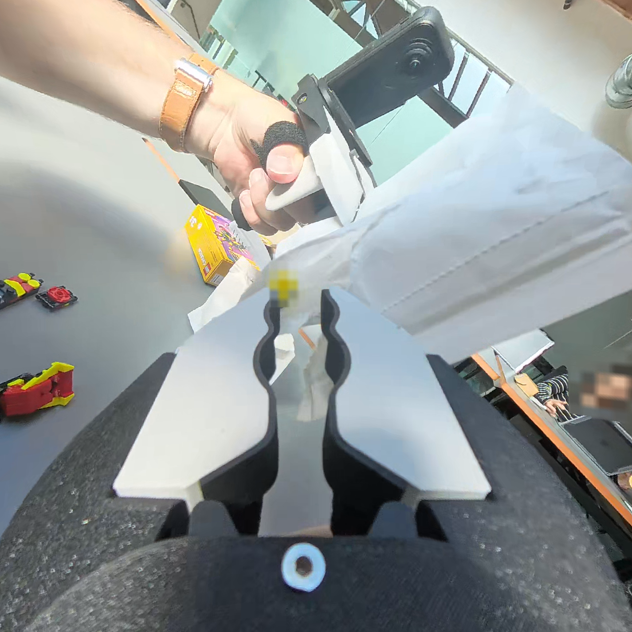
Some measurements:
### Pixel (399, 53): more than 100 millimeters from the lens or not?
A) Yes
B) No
A

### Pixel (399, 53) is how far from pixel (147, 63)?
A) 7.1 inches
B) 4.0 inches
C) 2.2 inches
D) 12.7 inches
A

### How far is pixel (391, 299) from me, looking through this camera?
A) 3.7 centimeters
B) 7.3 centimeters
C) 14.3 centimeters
C

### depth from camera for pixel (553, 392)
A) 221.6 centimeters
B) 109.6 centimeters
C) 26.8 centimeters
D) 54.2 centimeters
A

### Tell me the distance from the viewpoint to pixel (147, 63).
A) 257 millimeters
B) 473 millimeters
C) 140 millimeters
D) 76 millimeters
A

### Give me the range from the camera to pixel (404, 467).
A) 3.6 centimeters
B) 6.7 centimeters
B

